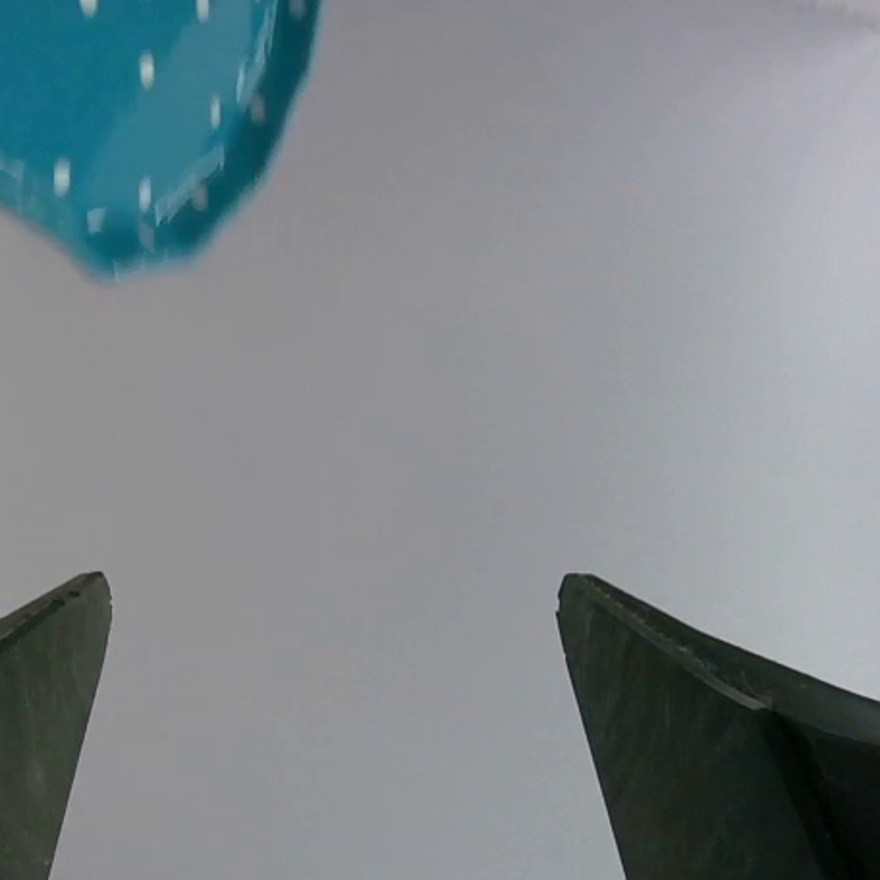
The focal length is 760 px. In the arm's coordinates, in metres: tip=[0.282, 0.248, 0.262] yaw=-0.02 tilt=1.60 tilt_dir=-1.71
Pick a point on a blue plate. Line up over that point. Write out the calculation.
Blue plate: pixel (120, 124)
Going straight down, the gripper lands: left of the picture
Error right in the picture ≈ -0.027 m (measured in the arm's xy plane; from this camera angle, the point appears right of the landing spot)
Error up in the picture ≈ -0.181 m
Picture right, in the arm's axes = (cos(yaw), sin(yaw)) = (cos(-0.02), sin(-0.02)) = (1.000, -0.020)
Picture up, in the arm's axes = (-sin(yaw), cos(yaw)) = (0.020, 1.000)
Move = error right * picture right + error up * picture up = -0.027 * (1.000, -0.020) + (-0.181) * (0.020, 1.000) = (-0.031, -0.180) m
Target = tip + move = (0.282, 0.248) + (-0.031, -0.180) = (0.251, 0.068) m
Length of the move = sqrt((-0.031)^2 + (-0.180)^2) = 0.183 m
Already lined up (within 0.02 m)? 0.183 >= 0.02, so no
